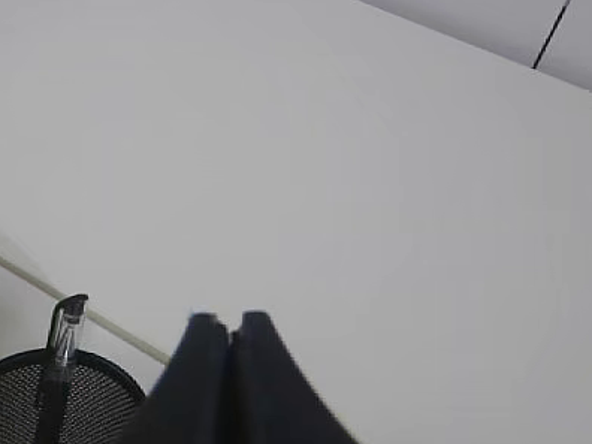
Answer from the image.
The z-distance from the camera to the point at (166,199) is 55.8 centimetres.
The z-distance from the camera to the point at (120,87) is 65.5 centimetres.
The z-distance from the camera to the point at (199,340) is 10.5 centimetres.
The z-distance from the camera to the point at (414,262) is 56.6 centimetres.
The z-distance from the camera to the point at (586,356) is 53.3 centimetres.
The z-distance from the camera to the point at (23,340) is 43.8 centimetres.
